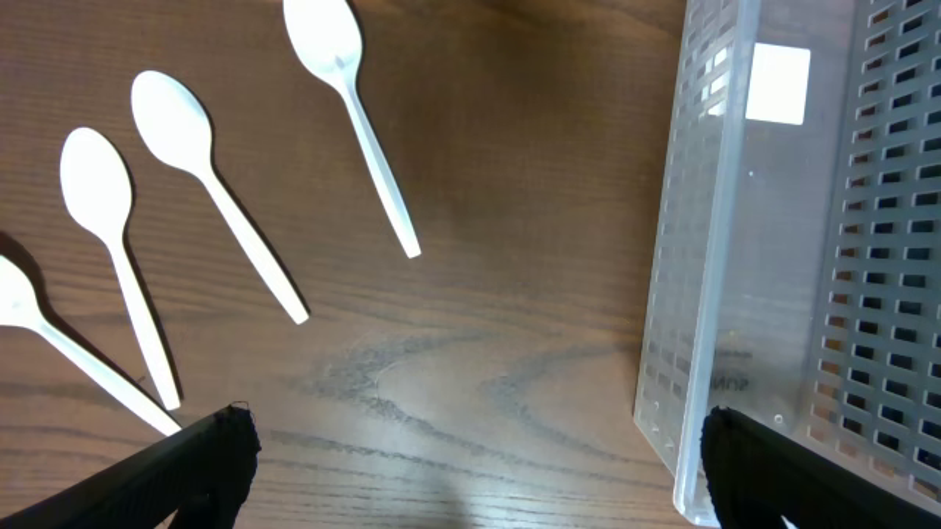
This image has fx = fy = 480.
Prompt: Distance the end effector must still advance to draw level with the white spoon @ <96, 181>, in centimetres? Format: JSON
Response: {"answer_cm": 19.2}

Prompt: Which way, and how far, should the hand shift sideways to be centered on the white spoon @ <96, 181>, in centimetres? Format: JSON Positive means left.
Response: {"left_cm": 21.6}

